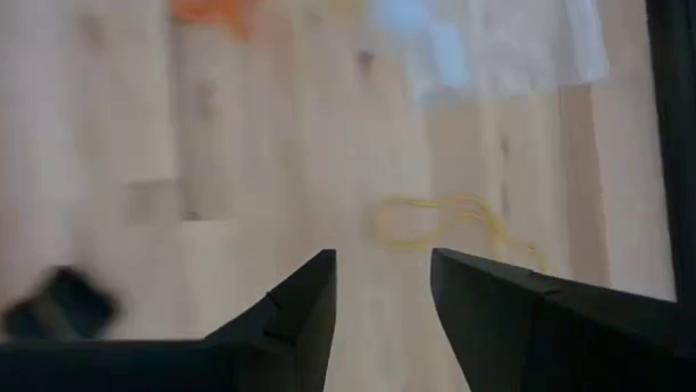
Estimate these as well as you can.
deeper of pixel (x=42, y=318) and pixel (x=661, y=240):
pixel (x=661, y=240)
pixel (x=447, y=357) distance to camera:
26.4 centimetres
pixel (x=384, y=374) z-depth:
26.0 centimetres
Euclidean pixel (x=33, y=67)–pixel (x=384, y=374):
32.2 centimetres
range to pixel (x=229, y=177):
25.7 centimetres
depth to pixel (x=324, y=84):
26.4 centimetres
